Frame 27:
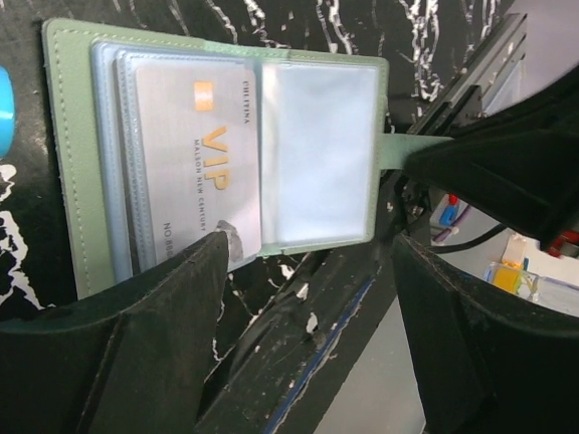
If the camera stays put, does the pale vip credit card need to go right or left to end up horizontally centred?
Right.
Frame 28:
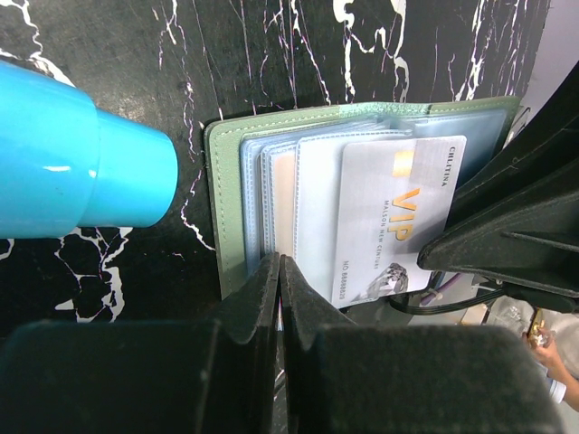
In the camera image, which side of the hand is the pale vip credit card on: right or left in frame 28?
Right.
